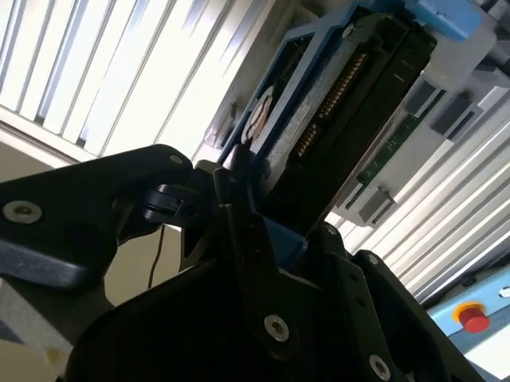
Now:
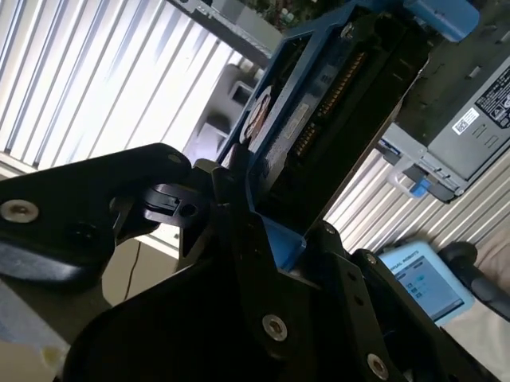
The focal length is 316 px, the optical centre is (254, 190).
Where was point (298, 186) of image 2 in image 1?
moved
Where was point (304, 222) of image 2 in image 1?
moved
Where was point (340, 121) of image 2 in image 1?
moved
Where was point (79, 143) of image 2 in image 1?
[65, 56]
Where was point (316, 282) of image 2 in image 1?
on the gripper
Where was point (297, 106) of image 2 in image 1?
moved
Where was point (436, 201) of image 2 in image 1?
out of view
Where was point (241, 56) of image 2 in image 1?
out of view
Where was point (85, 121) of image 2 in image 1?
[74, 12]
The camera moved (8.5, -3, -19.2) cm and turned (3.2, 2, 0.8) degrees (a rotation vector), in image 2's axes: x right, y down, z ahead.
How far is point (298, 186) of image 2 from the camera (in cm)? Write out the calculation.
In image 1: it moved, so can't triangulate
Estimated depth ≈ 11.4 cm
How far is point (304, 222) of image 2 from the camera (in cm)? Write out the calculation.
In image 1: it moved, so can't triangulate
Estimated depth ≈ 11.6 cm
